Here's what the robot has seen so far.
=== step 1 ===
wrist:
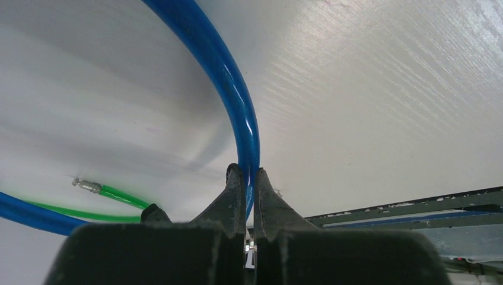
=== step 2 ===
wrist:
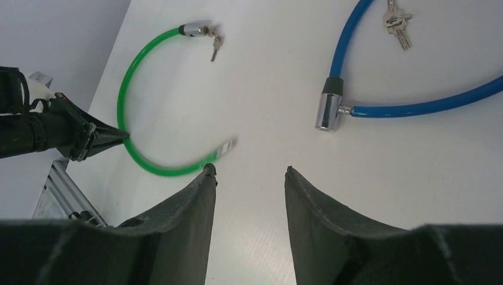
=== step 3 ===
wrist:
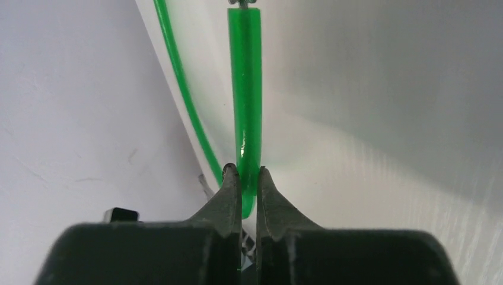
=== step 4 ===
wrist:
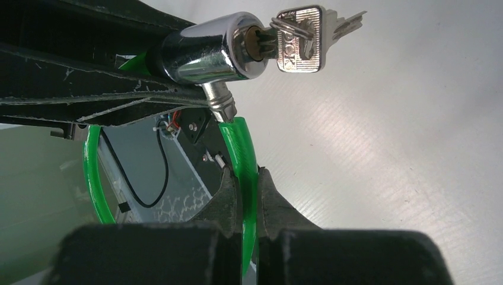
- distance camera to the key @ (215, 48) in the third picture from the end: 41 centimeters
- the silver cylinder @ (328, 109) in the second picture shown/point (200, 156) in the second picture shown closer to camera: the silver cylinder @ (328, 109) in the second picture shown
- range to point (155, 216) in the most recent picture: 61 centimeters
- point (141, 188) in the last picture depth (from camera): 63 centimeters
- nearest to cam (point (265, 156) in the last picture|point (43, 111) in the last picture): point (43, 111) in the last picture
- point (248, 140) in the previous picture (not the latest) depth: 12 centimeters
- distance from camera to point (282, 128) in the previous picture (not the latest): 19 centimeters
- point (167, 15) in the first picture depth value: 8 centimeters
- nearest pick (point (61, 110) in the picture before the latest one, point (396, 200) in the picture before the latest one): point (396, 200) in the picture before the latest one
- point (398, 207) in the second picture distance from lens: 25 centimeters
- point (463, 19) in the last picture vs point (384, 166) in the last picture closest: point (463, 19) in the last picture
